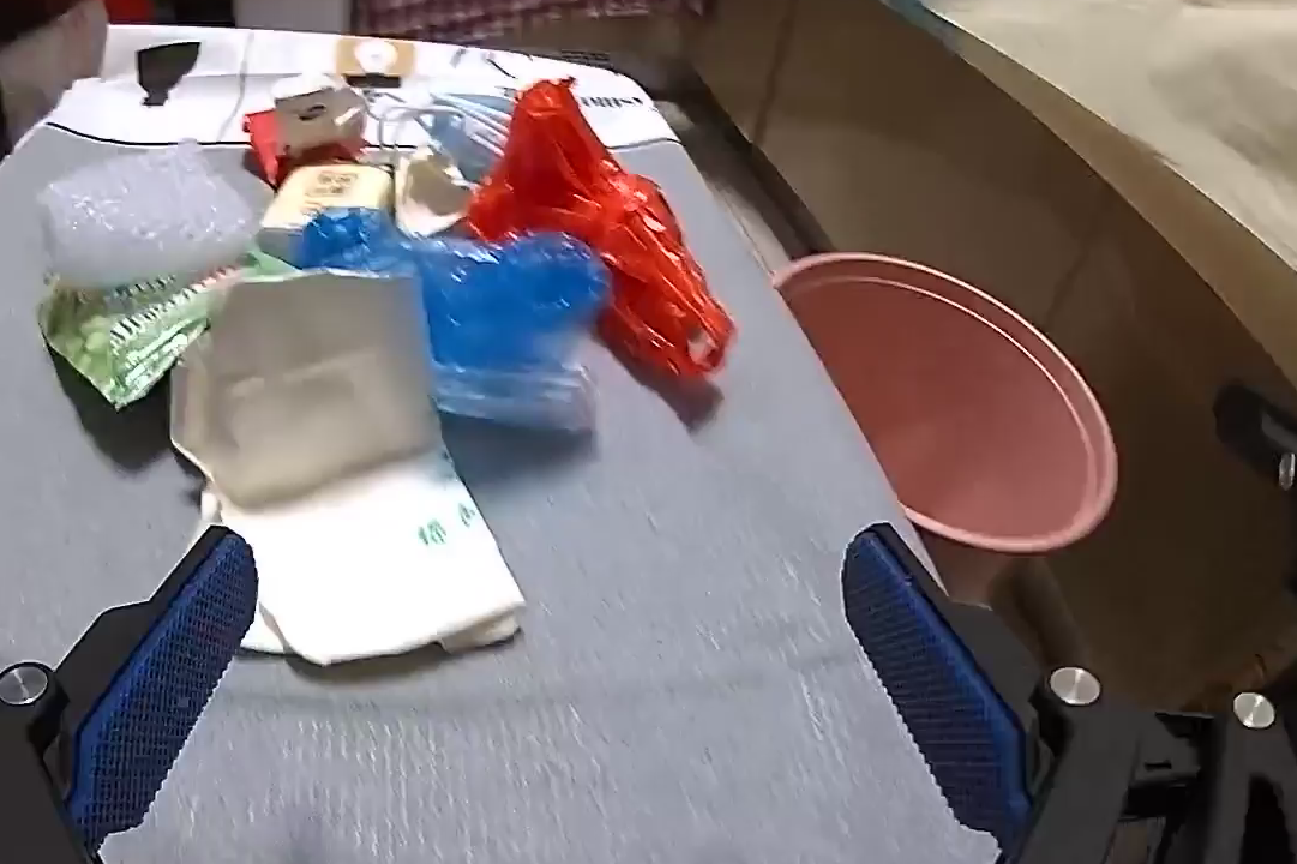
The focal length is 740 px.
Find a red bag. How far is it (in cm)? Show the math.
Location: (554, 181)
Edge pixels: (506, 139), (704, 375)
Apparent span = sqrt((704 - 506)^2 + (375 - 139)^2) = 308 px
Actual span ≈ 13.0 cm
Depth = focal length * actual span / apparent span = 740 * 13.0 / 308 = 31.2 cm
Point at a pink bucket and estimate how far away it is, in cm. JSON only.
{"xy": [995, 448], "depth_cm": 46.3}
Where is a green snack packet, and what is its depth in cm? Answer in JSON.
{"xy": [121, 339], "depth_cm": 23.7}
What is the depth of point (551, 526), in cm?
24.3
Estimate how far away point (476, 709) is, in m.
0.187
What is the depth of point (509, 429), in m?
0.275
